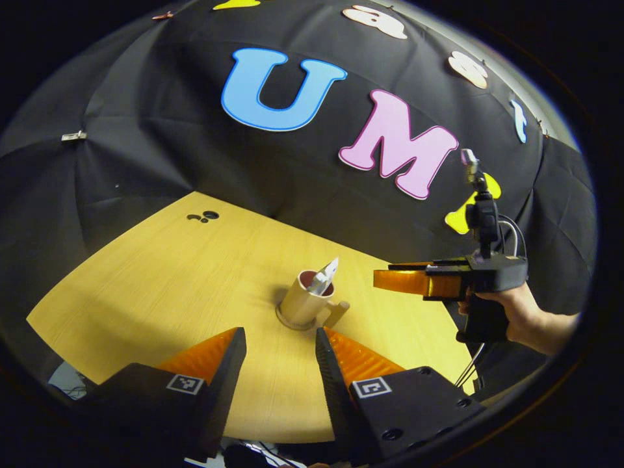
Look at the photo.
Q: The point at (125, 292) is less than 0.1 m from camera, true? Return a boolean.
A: false
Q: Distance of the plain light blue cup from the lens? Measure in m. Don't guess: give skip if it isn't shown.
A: skip
